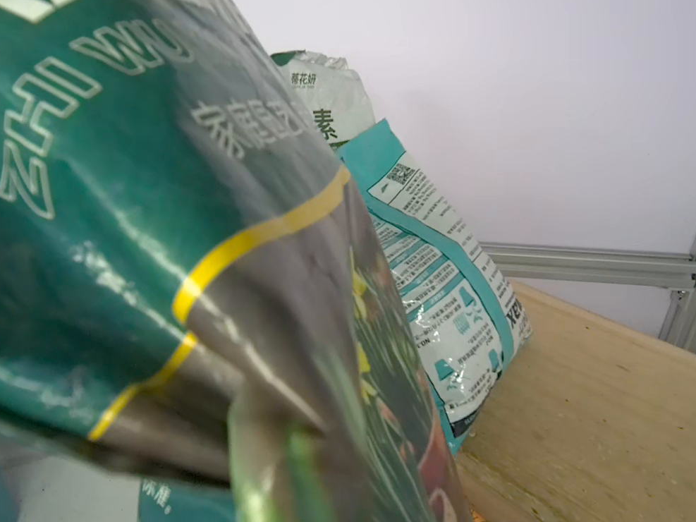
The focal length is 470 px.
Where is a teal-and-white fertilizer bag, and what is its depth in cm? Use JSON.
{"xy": [465, 311], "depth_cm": 29.1}
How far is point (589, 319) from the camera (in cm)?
39.6
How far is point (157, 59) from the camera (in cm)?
7.9
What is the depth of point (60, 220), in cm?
6.4
